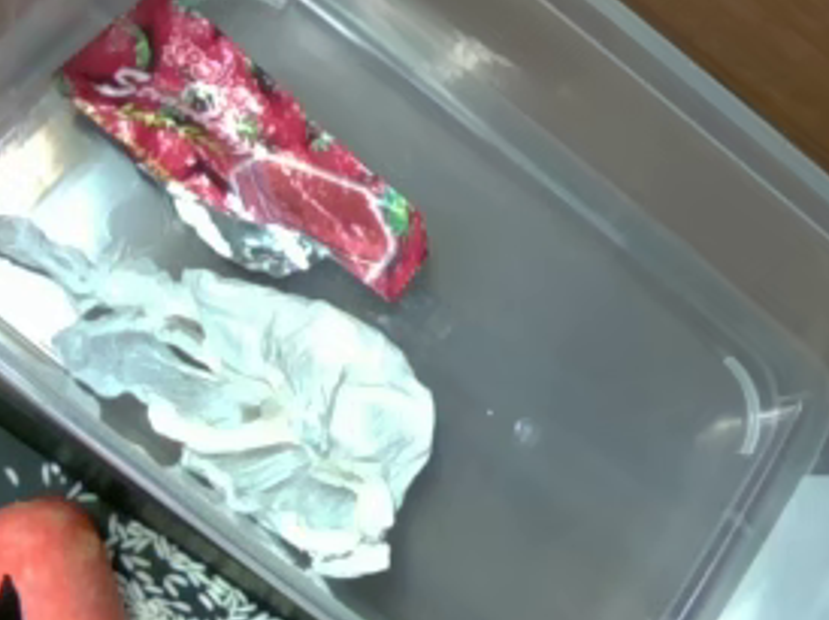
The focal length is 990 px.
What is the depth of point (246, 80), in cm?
35.1
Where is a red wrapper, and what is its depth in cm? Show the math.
Location: (167, 83)
Opposite edges: (107, 31), (399, 295)
Span in the image = sqrt((399 - 107)**2 + (295 - 31)**2) = 394 px
True span ~ 13.8 cm
Depth = focal length * true span / span in the image = 990 * 13.8 / 394 = 34.7 cm
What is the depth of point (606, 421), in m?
0.369
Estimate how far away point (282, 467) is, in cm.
30.6
